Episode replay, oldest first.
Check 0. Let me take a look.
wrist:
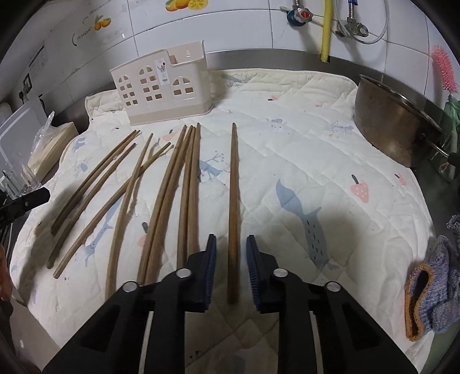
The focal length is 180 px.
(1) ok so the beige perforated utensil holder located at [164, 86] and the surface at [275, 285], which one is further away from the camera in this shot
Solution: Looks like the beige perforated utensil holder located at [164, 86].
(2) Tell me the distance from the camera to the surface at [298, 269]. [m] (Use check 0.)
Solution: That's 0.112 metres.
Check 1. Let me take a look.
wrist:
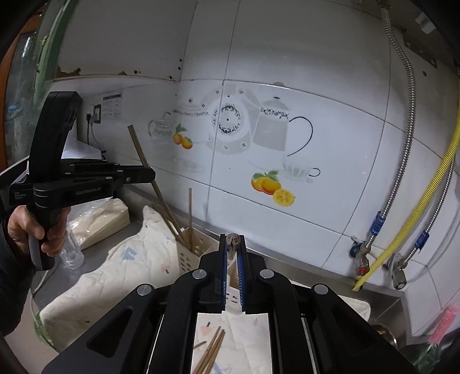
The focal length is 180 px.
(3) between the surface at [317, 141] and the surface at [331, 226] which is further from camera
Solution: The surface at [331, 226].
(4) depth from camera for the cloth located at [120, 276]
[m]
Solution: 0.372 metres from the camera.
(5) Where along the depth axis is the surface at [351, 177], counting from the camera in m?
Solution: Approximately 0.276 metres.
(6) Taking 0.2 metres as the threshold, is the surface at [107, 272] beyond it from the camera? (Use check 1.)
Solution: yep
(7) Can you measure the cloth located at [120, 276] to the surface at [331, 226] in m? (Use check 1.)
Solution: About 0.530 metres, straight-line.
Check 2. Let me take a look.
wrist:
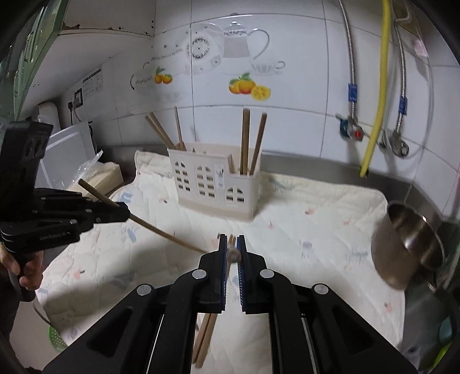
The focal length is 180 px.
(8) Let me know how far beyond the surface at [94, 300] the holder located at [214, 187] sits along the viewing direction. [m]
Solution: The holder located at [214, 187] sits 0.159 metres further back.
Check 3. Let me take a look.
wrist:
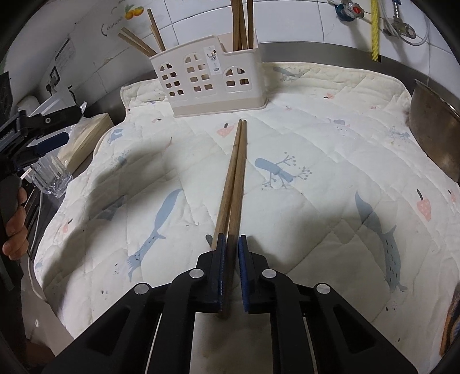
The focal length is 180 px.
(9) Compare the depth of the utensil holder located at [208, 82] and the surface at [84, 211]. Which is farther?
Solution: The utensil holder located at [208, 82] lies farther out.
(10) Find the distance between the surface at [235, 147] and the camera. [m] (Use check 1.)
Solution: The depth is 0.363 metres.
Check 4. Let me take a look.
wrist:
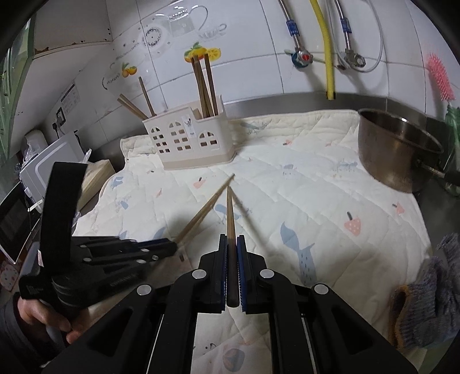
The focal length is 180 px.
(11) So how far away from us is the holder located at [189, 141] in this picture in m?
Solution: Around 0.362 metres.
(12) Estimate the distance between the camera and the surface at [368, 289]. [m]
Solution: Close to 0.113 metres.
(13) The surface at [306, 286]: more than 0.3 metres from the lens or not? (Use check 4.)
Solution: nope
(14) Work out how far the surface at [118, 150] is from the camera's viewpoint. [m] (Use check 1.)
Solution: Its depth is about 0.564 metres.
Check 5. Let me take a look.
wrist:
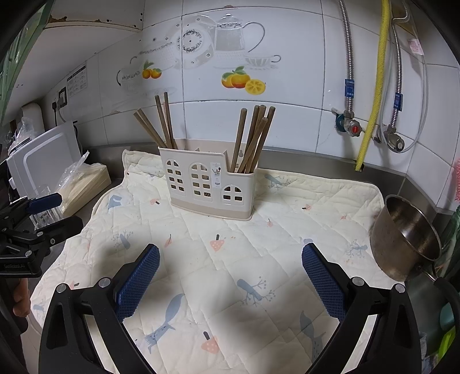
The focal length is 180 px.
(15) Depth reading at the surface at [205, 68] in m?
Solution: It's about 0.330 metres away.
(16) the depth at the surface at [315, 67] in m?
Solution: 0.275 metres, roughly.
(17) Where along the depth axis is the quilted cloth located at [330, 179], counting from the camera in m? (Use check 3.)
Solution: Estimated at 0.148 metres.
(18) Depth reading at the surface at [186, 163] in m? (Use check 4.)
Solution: 0.402 metres from the camera.
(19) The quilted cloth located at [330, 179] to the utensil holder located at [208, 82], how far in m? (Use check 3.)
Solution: 0.238 metres
